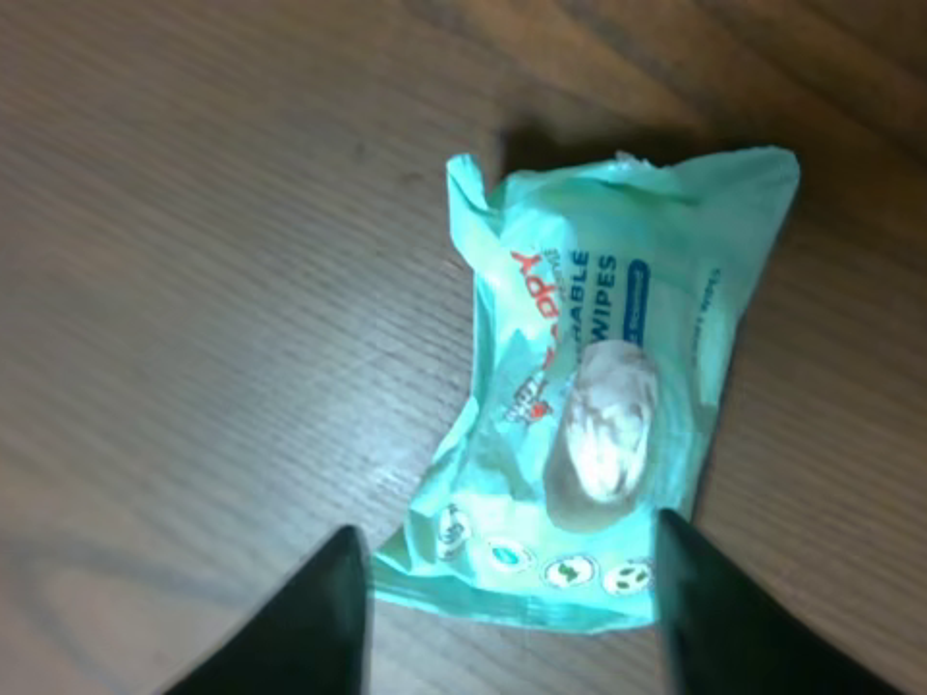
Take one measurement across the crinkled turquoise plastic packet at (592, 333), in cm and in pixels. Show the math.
Real size ≈ 11.5 cm
Edge pixels: (537, 627), (626, 156)
Apparent size = √((626 - 537)² + (627 - 156)²) = 479 px
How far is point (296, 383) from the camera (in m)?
0.183
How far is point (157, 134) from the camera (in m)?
0.174
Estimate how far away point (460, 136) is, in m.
0.158
